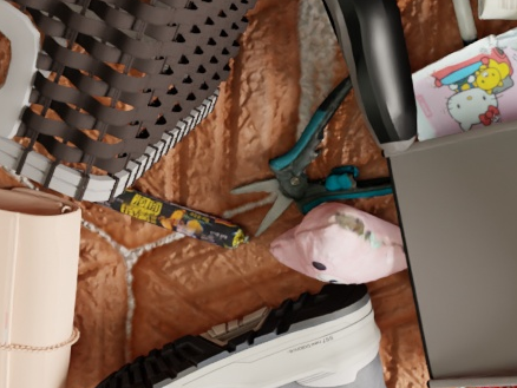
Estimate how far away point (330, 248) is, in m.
0.736
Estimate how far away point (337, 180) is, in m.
0.762
